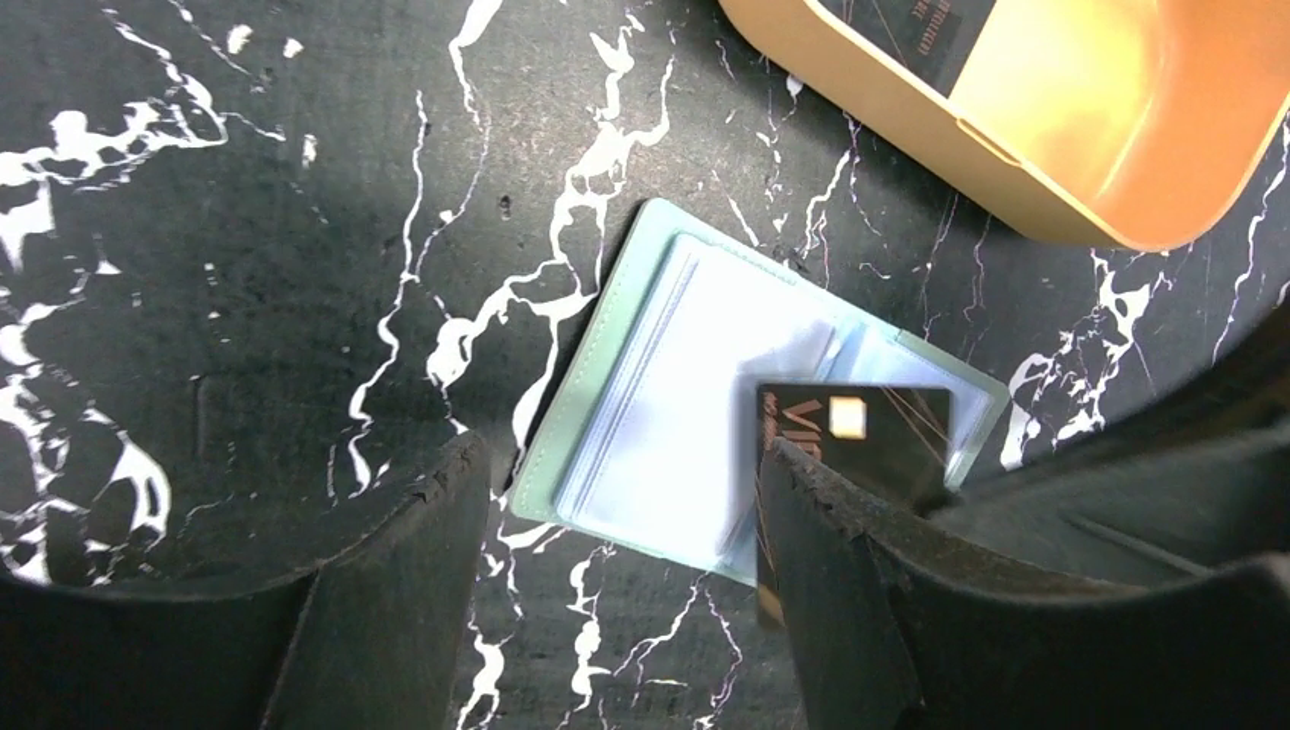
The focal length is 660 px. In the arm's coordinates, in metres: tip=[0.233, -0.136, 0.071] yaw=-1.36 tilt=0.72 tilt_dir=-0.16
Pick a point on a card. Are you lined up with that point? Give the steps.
Card: at (870, 429)
Where the gripper would land, going straight down: (570, 391)
Error right in the image ~ 0.074 m
Error up in the image ~ -0.006 m
Image right, in the arm's axes = (cos(yaw), sin(yaw)) = (cos(-1.36), sin(-1.36)) = (0.209, -0.978)
Image up, in the arm's axes = (-sin(yaw), cos(yaw)) = (0.978, 0.209)
Move = error right * image right + error up * image up = 0.074 * (0.209, -0.978) + (-0.006) * (0.978, 0.209) = (0.010, -0.074) m
Goal = tip + move = (0.233, -0.136) + (0.010, -0.074) = (0.243, -0.210) m
Distance to move = sqrt(0.010**2 + (-0.074)**2) = 0.075 m
Lined up (within 0.02 m)? 0.075 >= 0.02, so no
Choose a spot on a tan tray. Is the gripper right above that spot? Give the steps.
Tan tray: at (1089, 110)
Where the gripper would land, going straight down: (570, 391)
Error right in the image ~ 0.182 m
Error up in the image ~ 0.090 m
Image right, in the arm's axes = (cos(yaw), sin(yaw)) = (cos(-1.36), sin(-1.36)) = (0.209, -0.978)
Image up, in the arm's axes = (-sin(yaw), cos(yaw)) = (0.978, 0.209)
Move = error right * image right + error up * image up = 0.182 * (0.209, -0.978) + 0.090 * (0.978, 0.209) = (0.126, -0.159) m
Goal = tip + move = (0.233, -0.136) + (0.126, -0.159) = (0.359, -0.295) m
Distance to move = sqrt(0.126**2 + (-0.159)**2) = 0.203 m
Lined up (within 0.02 m)? 0.203 >= 0.02, so no
